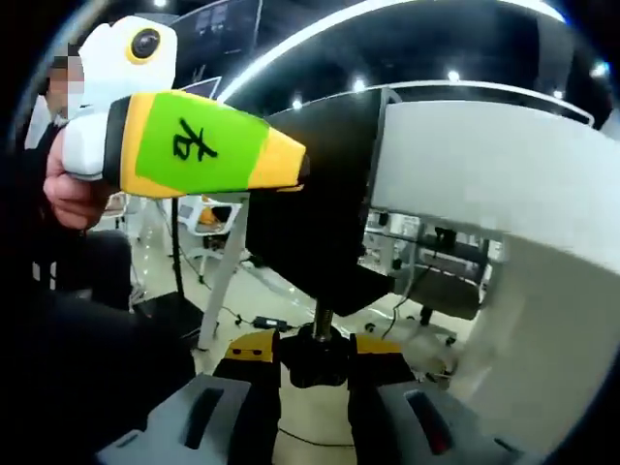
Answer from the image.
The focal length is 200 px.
Checking: how far is the surface at <253, 290> from the surface at <188, 342> (inches)? ~29.6 inches
Camera distance of the surface at <253, 290> (inches)? ~56.1 inches
So how far away from us is the surface at <285, 294> in this picture (inches)? ~57.0 inches
How far is the surface at <267, 320> from where the picture was taken (inches)? ~41.7 inches
Is the surface at <321, 379> less than 1.3 inches from the camera? True or false? false
i need the depth for the surface at <291, 389>
(Unit: inches) ~25.2 inches
Along the viewing direction, how far away is the surface at <188, 342> (inches)? ~26.8 inches
how far away is the surface at <231, 259> from the camera in this shot
(Unit: inches) ~26.3 inches
